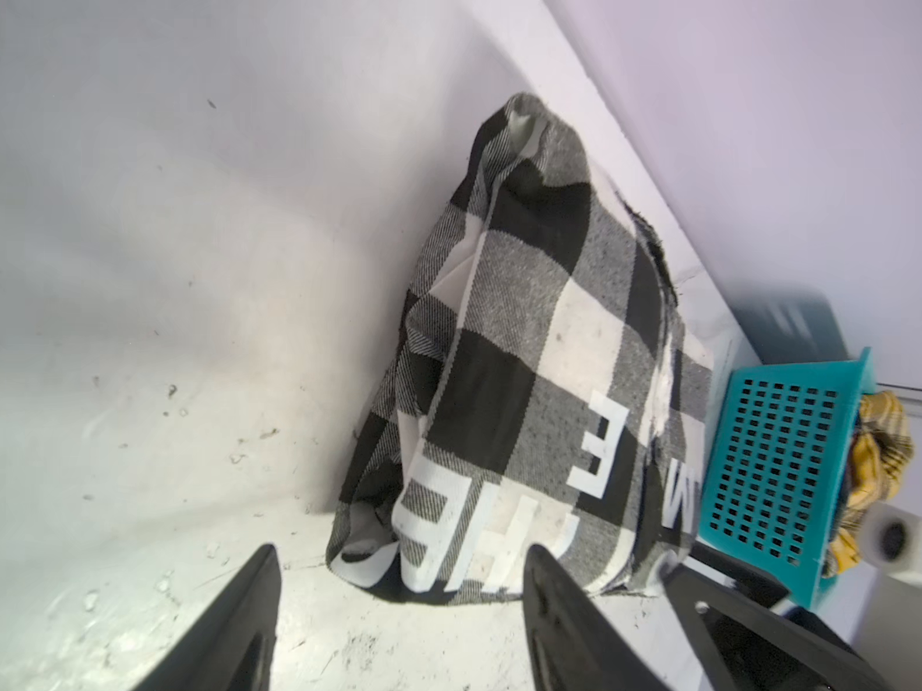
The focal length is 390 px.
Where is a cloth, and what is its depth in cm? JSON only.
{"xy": [530, 435], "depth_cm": 13.8}
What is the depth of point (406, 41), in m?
0.156
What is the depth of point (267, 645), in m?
0.085
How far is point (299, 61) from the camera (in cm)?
13.3
